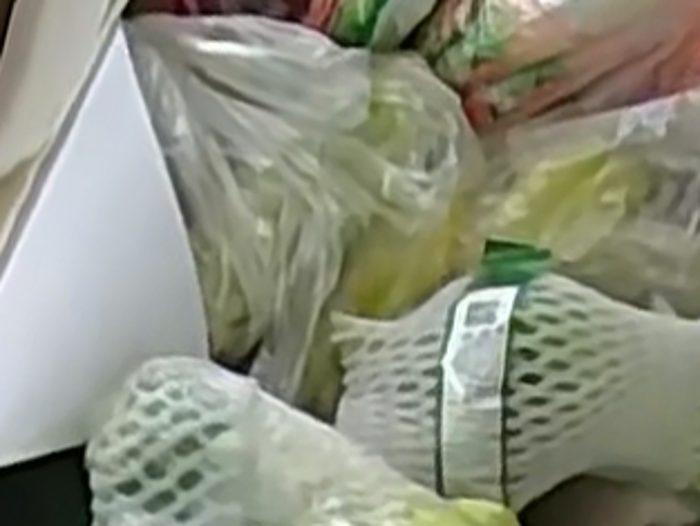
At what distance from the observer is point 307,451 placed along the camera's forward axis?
589 mm

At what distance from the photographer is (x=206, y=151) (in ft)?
2.342

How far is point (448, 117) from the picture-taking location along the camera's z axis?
782 millimetres

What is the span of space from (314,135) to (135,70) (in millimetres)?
85

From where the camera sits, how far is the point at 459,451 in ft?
2.127

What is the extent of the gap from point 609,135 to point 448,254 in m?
0.096

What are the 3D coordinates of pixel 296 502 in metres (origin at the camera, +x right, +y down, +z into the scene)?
(-0.019, 0.089, 0.588)

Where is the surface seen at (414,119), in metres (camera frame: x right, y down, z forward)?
(0.032, -0.068, 0.763)

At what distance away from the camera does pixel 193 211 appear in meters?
0.701

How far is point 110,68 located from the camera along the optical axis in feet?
2.407

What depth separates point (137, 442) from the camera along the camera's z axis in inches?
23.28

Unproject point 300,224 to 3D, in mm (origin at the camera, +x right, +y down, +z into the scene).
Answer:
(-21, -17, 717)

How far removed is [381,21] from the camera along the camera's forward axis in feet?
2.649

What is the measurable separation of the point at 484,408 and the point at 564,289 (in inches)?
2.81

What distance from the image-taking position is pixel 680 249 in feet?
2.367
